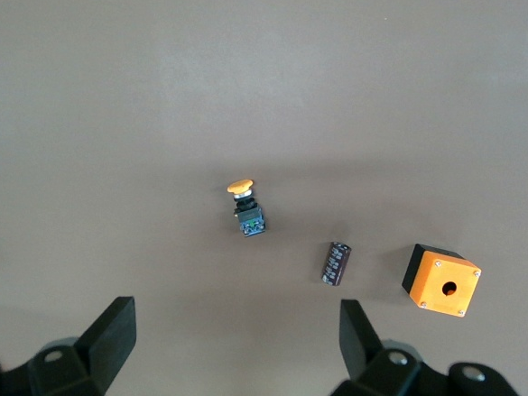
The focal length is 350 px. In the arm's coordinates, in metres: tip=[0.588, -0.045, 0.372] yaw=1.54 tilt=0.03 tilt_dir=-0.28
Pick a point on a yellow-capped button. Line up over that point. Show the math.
Yellow-capped button: at (242, 186)
Where the gripper would land: (256, 184)
Error right in the image ≈ -0.020 m
Error up in the image ≈ 0.001 m
Image right, in the arm's axes = (cos(yaw), sin(yaw)) = (cos(1.54), sin(1.54)) = (0.031, 1.000)
Image up, in the arm's axes = (-sin(yaw), cos(yaw)) = (-1.000, 0.031)
Move = error right × image right + error up × image up = -0.020 × (0.031, 1.000) + 0.001 × (-1.000, 0.031) = (-0.002, -0.020) m
New position = tip + move = (0.588, -0.045) + (-0.002, -0.020) = (0.586, -0.065) m
Length of the move = √((-0.002)² + (-0.020)²) = 0.02010 m
Already lined up (within 0.02 m)? 0.02010 ≥ 0.02, so no
